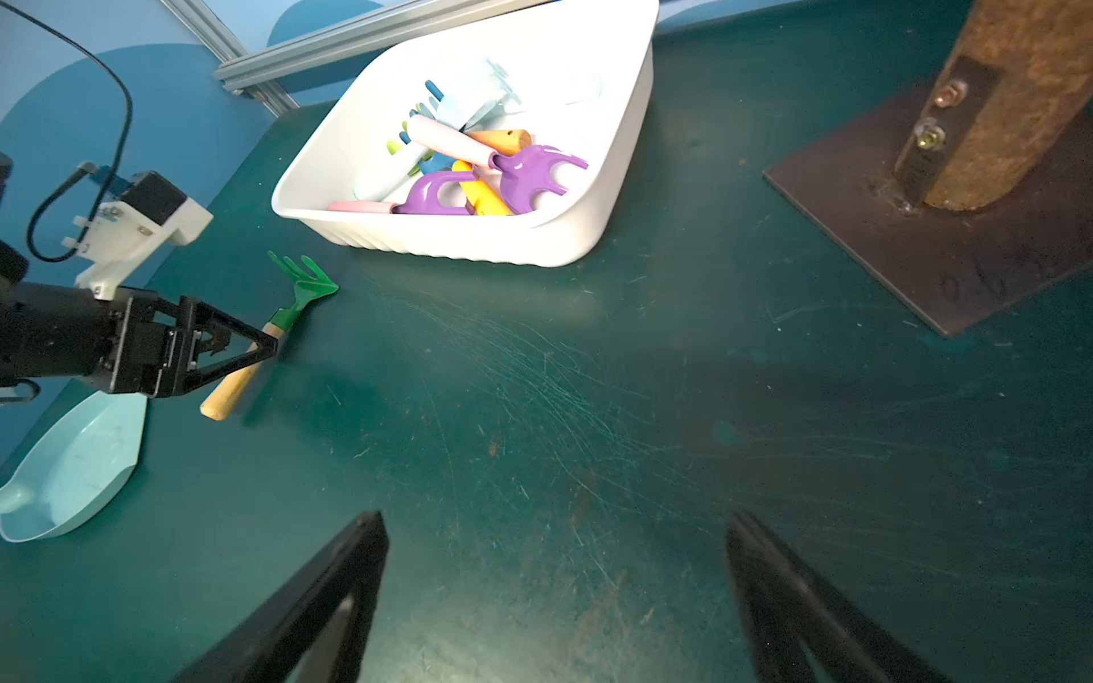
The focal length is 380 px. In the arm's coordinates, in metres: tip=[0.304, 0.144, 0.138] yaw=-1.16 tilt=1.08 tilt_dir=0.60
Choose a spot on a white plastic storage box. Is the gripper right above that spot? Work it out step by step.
White plastic storage box: pixel (567, 36)
Going straight down, the gripper lands at: (631, 573)
Error right in the image ~ -0.004 m
Error up in the image ~ 0.419 m
Image right, in the arm's axes = (cos(yaw), sin(yaw)) = (cos(-1.16), sin(-1.16)) = (0.399, -0.917)
Image up, in the arm's axes = (-sin(yaw), cos(yaw)) = (0.917, 0.399)
Move = error right * image right + error up * image up = -0.004 * (0.399, -0.917) + 0.419 * (0.917, 0.399) = (0.383, 0.171) m
New position = tip + move = (0.304, 0.144) + (0.383, 0.171) = (0.687, 0.315) m
Length of the move = sqrt(0.383**2 + 0.171**2) = 0.419 m
Lined up (within 0.02 m)? 0.419 >= 0.02, so no
